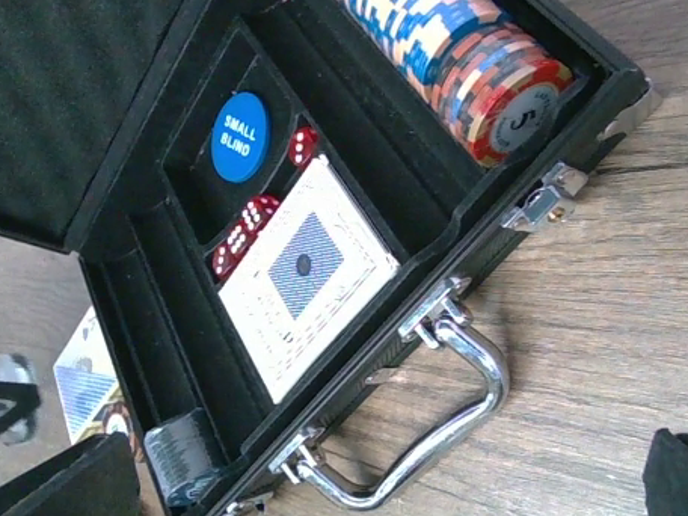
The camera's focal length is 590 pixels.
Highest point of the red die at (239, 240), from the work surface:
2.3 cm
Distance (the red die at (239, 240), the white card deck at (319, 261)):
6.4 cm
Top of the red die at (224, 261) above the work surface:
2.3 cm
